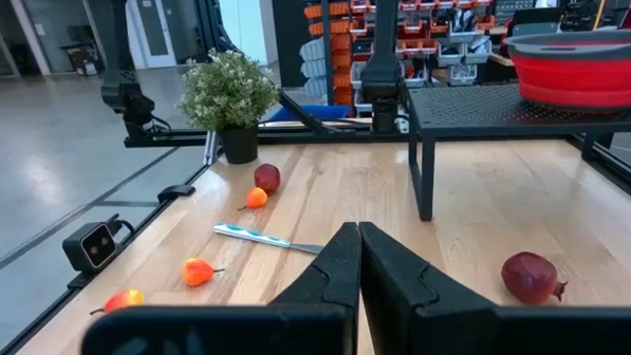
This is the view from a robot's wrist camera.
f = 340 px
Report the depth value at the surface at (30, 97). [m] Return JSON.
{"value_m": 5.5}

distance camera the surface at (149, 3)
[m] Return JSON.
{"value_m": 5.4}

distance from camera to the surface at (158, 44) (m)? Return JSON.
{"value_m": 5.6}

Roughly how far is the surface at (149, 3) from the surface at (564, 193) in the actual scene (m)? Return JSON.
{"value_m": 6.4}

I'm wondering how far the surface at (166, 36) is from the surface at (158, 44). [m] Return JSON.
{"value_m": 0.2}

